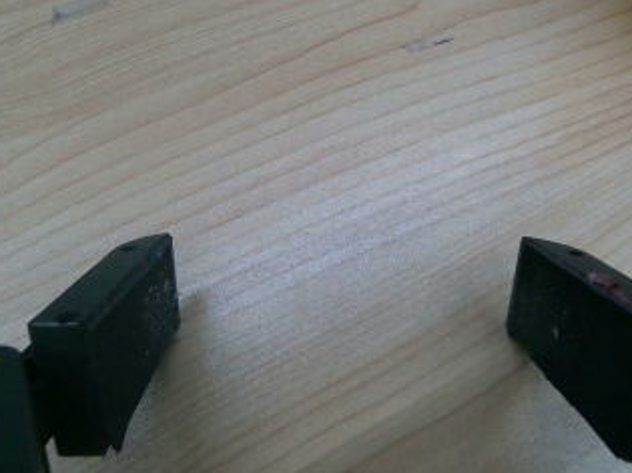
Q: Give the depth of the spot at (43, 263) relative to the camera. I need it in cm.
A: 10.9 centimetres
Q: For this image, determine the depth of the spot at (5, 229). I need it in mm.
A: 112 millimetres
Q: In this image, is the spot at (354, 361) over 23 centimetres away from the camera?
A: nope
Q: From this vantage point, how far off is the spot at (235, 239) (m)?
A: 0.114 metres
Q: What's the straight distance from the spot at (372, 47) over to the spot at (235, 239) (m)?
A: 0.085 metres
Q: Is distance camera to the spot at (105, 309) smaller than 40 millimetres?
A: nope
